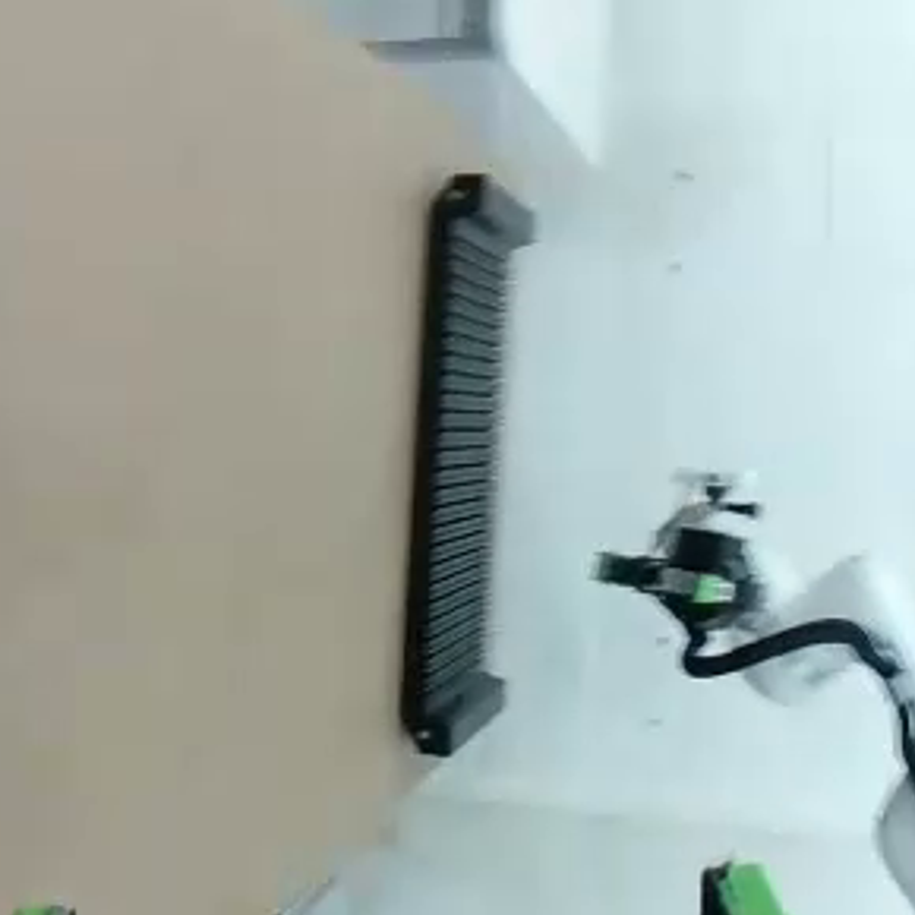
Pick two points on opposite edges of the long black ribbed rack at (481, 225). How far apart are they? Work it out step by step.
True size ≈ 47.4 cm
Opposite edges: (448, 753), (484, 176)
Size in the image = sqrt((484 - 448)^2 + (753 - 176)^2) = 578 px
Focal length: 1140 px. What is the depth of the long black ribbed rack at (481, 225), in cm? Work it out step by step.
Distance from the camera = focal length * true size / size in the image = 1140 * 47.4 / 578 = 93.5 cm
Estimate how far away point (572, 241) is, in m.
2.08
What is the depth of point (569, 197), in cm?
207.7
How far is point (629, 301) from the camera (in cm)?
205.7
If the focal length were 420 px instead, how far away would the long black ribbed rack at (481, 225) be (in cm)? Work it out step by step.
Distance from the camera = focal length * true size / size in the image = 420 * 47.4 / 578 = 34.4 cm
